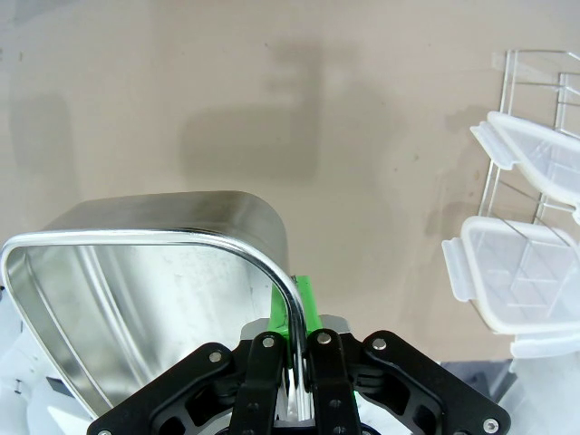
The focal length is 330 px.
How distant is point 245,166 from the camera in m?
0.346

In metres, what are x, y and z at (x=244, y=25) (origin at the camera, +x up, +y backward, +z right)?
(0.200, -0.288, -0.046)

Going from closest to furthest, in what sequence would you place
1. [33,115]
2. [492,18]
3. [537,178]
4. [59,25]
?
[537,178] < [492,18] < [59,25] < [33,115]

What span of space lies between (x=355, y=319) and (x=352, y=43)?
0.332 metres

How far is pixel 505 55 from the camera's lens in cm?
27.5

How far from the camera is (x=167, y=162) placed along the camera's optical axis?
0.349 metres

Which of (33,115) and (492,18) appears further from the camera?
(33,115)

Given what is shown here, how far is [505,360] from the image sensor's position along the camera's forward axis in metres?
0.436

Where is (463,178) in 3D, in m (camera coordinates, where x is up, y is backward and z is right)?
(0.051, -0.336, 0.196)

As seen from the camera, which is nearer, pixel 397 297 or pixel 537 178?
pixel 537 178

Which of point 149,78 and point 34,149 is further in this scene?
point 34,149

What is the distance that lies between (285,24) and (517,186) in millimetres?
321

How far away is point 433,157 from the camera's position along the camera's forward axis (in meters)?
0.330

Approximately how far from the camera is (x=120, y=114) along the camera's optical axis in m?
0.329

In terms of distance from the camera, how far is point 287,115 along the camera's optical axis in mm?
323

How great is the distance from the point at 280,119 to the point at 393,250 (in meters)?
0.198

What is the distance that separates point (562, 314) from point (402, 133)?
0.833 ft

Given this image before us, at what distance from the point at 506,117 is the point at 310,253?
267 millimetres

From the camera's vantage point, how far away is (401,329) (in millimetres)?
423

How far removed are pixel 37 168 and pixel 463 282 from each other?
528 mm

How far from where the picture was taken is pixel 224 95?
318 millimetres

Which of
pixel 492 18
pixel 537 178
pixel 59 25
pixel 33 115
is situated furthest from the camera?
pixel 33 115

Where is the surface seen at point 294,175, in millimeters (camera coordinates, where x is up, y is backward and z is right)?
(52, -348, 4)
